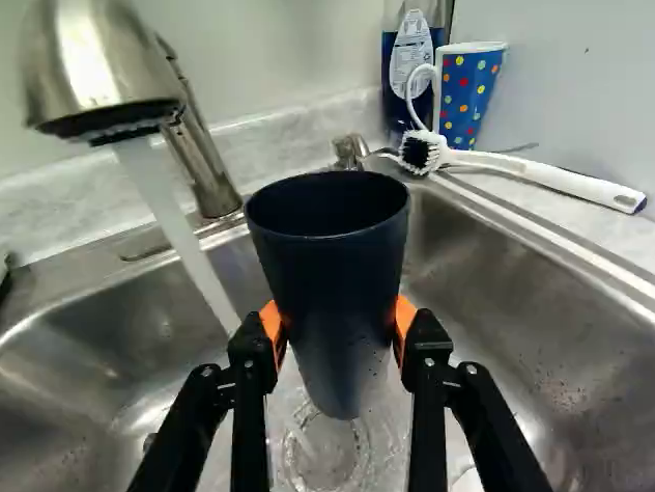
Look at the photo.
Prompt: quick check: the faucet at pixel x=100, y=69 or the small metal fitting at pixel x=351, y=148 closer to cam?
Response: faucet

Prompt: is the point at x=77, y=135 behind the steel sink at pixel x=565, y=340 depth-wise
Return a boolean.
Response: False

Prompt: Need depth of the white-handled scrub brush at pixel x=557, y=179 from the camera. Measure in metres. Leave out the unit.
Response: 0.298

